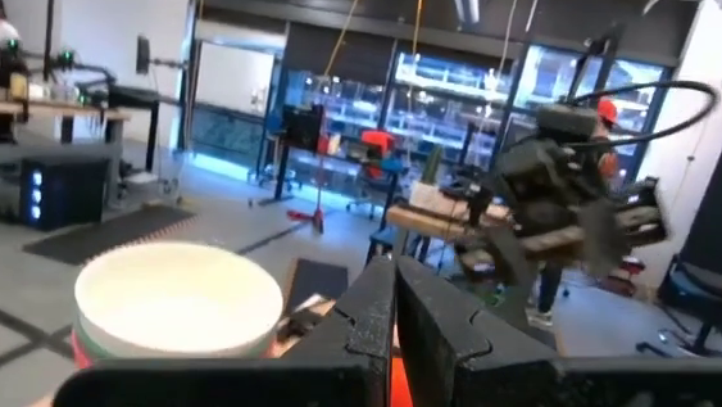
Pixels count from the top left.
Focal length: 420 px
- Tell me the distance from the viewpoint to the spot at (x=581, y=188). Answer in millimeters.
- 379 millimeters
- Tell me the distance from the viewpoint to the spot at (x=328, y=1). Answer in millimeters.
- 4893 millimeters
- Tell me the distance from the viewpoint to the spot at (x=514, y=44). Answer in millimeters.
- 4739 millimeters
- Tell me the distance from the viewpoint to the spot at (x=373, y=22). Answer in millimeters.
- 4861 millimeters
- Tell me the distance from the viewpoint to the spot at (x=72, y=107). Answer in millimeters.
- 2901 millimeters
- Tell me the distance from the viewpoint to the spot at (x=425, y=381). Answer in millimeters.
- 77 millimeters
